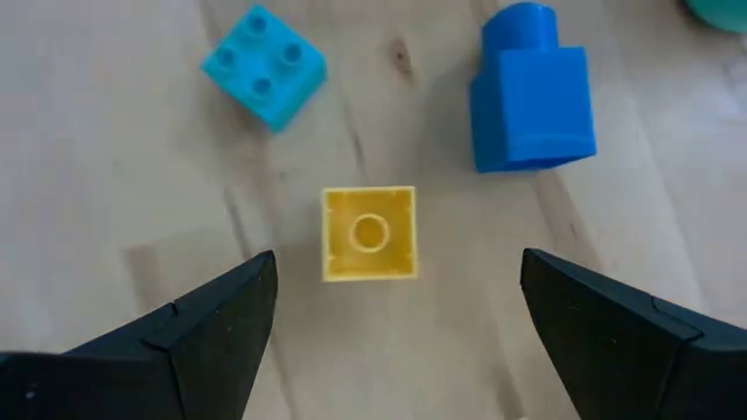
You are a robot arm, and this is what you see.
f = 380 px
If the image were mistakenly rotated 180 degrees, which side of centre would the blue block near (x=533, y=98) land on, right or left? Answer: Left
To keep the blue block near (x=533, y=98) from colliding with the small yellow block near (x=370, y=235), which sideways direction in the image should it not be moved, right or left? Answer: Left
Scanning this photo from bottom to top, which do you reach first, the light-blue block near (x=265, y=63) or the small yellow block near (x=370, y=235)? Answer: The small yellow block
